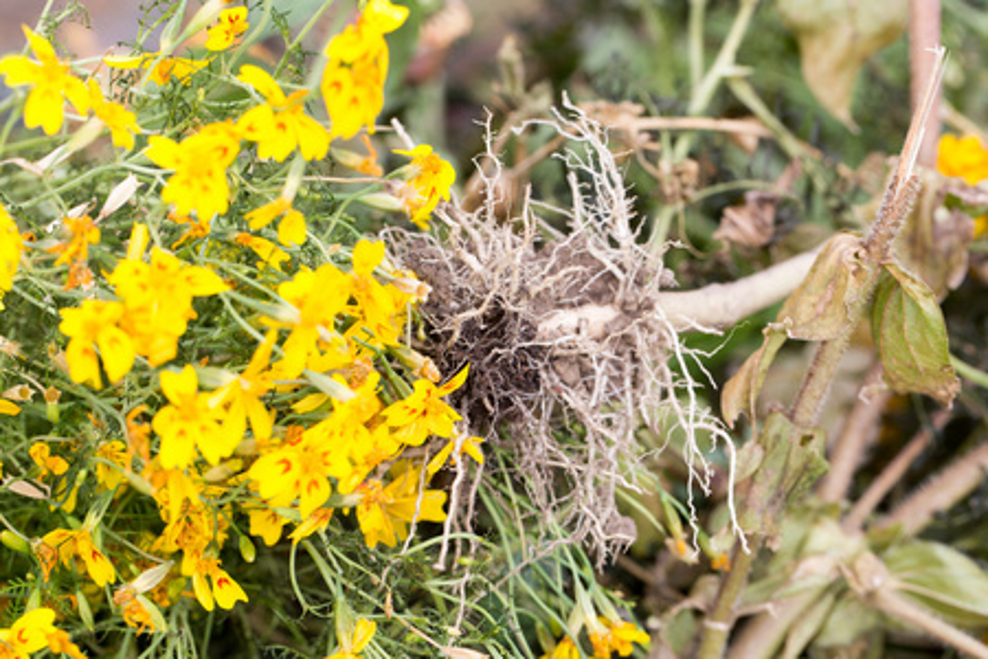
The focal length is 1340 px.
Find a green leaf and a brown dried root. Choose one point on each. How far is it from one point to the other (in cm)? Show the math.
Green leaf: pixel (912, 337), depth ≈ 39.1 cm
Brown dried root: pixel (565, 339), depth ≈ 36.2 cm
Difference across the image ≈ 10.2 cm
Depth difference = 39.1 - 36.2 = 2.9 cm
Straight-line distance = √(difference across the image² + depth difference²) = √(10.2² + 2.9²) = 10.6 cm
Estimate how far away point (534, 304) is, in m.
0.373
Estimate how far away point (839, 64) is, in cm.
51.6
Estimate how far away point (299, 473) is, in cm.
31.5
